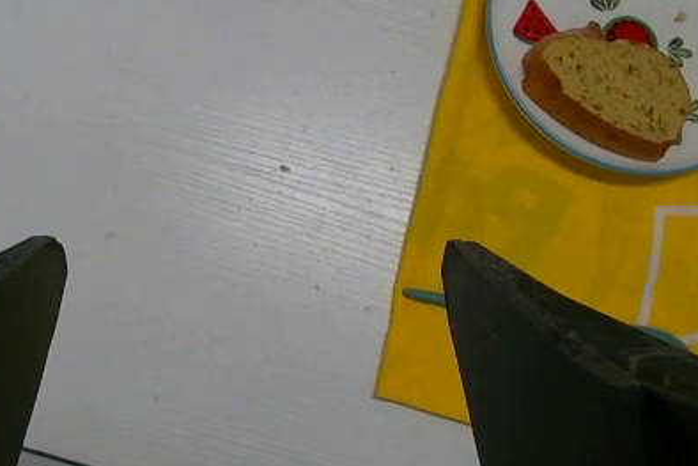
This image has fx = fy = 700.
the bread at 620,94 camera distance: 45 cm
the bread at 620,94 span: 11 cm
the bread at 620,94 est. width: 7 cm
